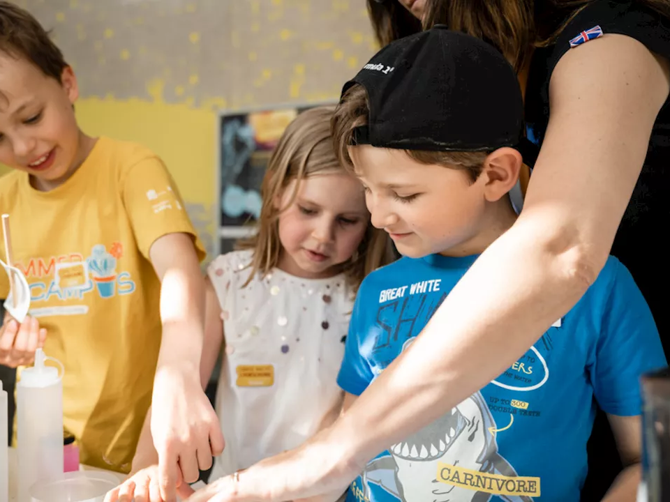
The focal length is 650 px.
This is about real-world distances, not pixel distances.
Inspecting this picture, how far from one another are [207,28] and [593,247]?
3259mm

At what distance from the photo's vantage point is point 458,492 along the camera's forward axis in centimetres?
86

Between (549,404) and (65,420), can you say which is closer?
(549,404)

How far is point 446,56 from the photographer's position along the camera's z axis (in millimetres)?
767

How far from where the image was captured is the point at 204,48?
3.49 metres

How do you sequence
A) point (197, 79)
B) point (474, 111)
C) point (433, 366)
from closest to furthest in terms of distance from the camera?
point (433, 366) < point (474, 111) < point (197, 79)

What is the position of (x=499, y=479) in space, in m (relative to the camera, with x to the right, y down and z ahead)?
(0.21, 0.29, 0.85)

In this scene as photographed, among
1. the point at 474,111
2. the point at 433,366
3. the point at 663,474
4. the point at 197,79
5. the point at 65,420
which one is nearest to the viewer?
the point at 663,474

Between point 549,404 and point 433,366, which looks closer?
point 433,366

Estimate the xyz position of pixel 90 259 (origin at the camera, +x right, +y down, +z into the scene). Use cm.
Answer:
(-49, 2, 127)

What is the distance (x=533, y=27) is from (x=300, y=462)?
0.61 m

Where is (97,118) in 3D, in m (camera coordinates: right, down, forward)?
(-1.41, -0.79, 3.75)

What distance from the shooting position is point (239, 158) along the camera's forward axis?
11.1ft

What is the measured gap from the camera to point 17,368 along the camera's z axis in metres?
1.13

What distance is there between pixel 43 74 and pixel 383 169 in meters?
0.75

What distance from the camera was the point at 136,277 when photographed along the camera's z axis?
128cm

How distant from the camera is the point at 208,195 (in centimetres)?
350

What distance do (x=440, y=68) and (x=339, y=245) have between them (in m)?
0.51

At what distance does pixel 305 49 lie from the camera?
3.25 meters

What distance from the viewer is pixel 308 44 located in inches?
128

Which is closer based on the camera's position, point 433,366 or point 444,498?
point 433,366

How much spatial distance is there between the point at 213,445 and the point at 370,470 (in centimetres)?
26

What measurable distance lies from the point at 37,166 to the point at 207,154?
7.65ft
